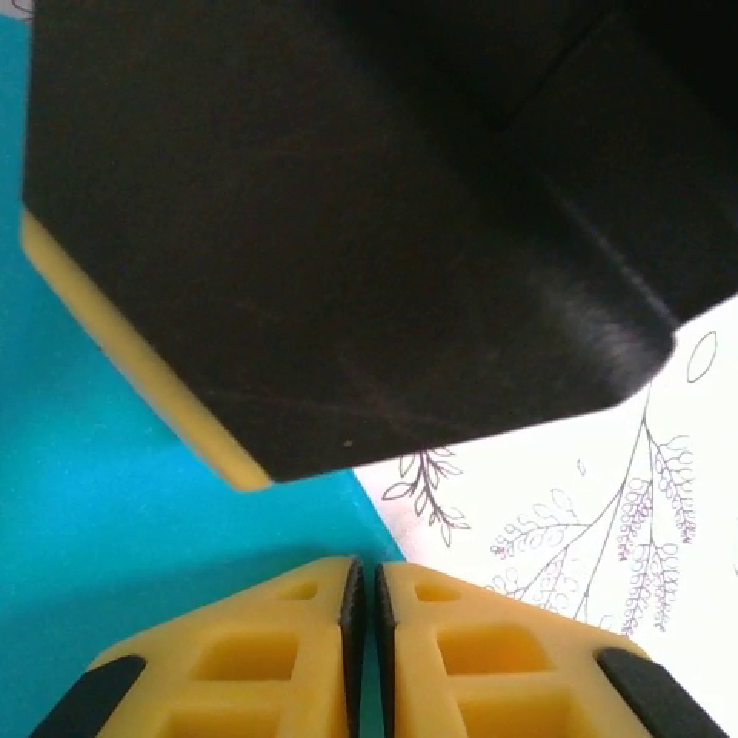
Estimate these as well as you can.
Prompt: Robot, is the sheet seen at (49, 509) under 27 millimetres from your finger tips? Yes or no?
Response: No

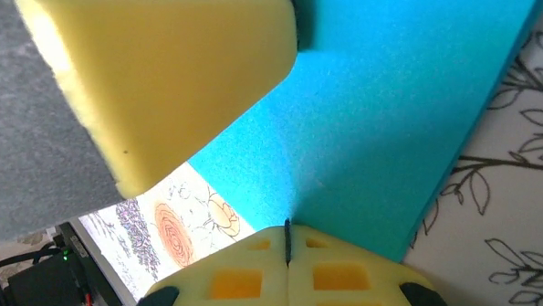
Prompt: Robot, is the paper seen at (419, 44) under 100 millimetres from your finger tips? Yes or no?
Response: Yes

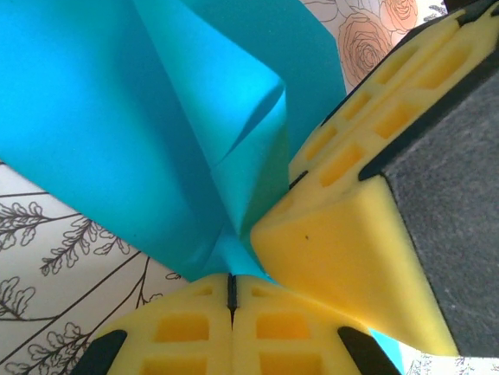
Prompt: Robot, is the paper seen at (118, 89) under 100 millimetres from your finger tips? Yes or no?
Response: Yes

